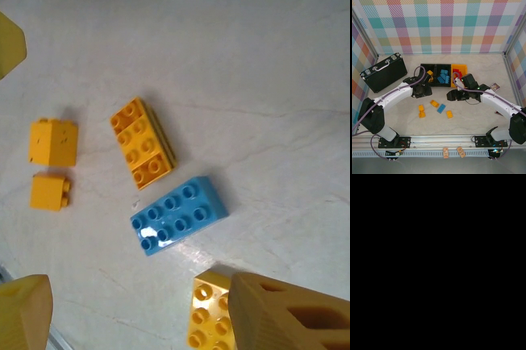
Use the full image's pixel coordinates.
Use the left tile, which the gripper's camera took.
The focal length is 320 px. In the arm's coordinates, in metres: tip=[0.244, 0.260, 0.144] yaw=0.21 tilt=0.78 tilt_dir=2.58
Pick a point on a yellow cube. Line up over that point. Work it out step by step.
Yellow cube: at (53, 142)
Going straight down, the gripper lands at: (260, 235)
Gap right in the image ≈ -0.167 m
Gap up in the image ≈ 0.072 m
Image right, in the arm's axes = (cos(yaw), sin(yaw)) = (cos(0.21), sin(0.21)) = (0.978, 0.208)
Image up, in the arm's axes = (-sin(yaw), cos(yaw)) = (-0.208, 0.978)
Move = gap right × image right + gap up × image up = -0.167 × (0.978, 0.208) + 0.072 × (-0.208, 0.978) = (-0.178, 0.036) m
Goal = tip + move = (0.244, 0.260) + (-0.178, 0.036) = (0.066, 0.296) m
Distance to move = √((-0.178)² + 0.036²) = 0.182 m
Lined up before moving (within 0.02 m)? 0.182 ≥ 0.02, so no
